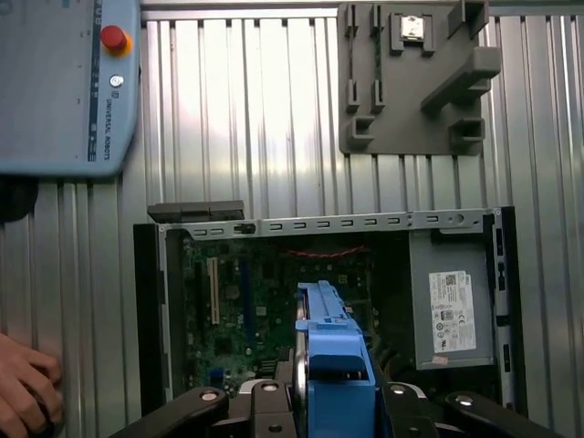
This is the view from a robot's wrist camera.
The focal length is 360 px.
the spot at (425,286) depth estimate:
13.9 inches.
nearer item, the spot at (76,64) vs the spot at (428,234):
The spot at (428,234).
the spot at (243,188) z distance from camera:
19.9 inches.
